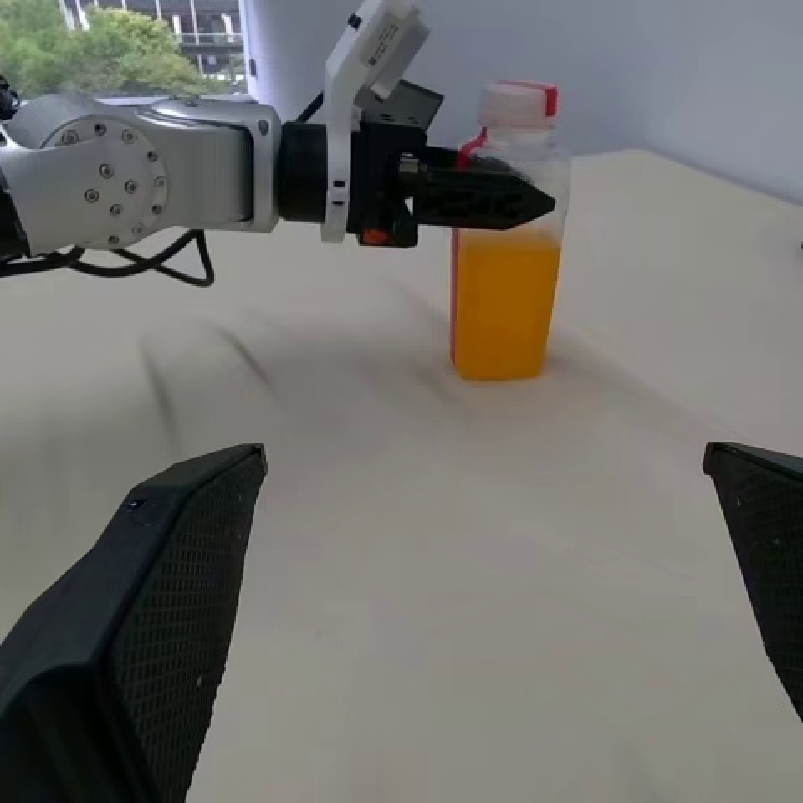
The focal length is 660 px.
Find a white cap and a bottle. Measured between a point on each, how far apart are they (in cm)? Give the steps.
White cap: pixel (512, 104), depth ~ 29.9 cm
Bottle: pixel (504, 271), depth ~ 34.5 cm
Gap in the image plane ~ 6.8 cm
Depth gap = 34.5 - 29.9 = 4.6 cm
Straight-line distance = sqrt(gap in the image plane**2 + depth gap**2) = sqrt(6.8**2 + 4.6**2) = 8.2 cm
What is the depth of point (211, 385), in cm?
38.0
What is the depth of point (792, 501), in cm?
8.1
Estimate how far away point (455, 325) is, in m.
0.376
